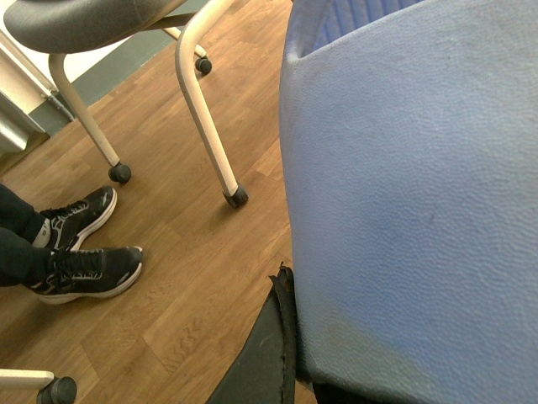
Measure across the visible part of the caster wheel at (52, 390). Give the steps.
Real size: about 7.2 cm
Opposite edges: (39, 390), (76, 390)
Apparent size = 76 - 39 = 37 px
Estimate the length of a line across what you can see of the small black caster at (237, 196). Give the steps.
Real size: about 4.4 cm
Opposite edges: (229, 203), (245, 190)
Apparent size = sqrt((245 - 229)^2 + (203 - 190)^2) = 21 px
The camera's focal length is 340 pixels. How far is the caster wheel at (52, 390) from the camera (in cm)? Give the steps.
Depth = focal length * real size / apparent size = 340 * 7.2 / 37 = 66.2 cm
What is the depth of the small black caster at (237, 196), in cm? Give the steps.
Depth = focal length * real size / apparent size = 340 * 4.4 / 21 = 71.2 cm
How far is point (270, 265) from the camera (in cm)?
65.8
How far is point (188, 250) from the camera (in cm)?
75.3
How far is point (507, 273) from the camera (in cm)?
6.1
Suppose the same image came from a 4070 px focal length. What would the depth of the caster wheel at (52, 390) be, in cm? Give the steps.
Depth = focal length * real size / apparent size = 4070 * 7.2 / 37 = 792.0 cm
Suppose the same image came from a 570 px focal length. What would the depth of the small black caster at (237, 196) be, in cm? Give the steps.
Depth = focal length * real size / apparent size = 570 * 4.4 / 21 = 119.4 cm
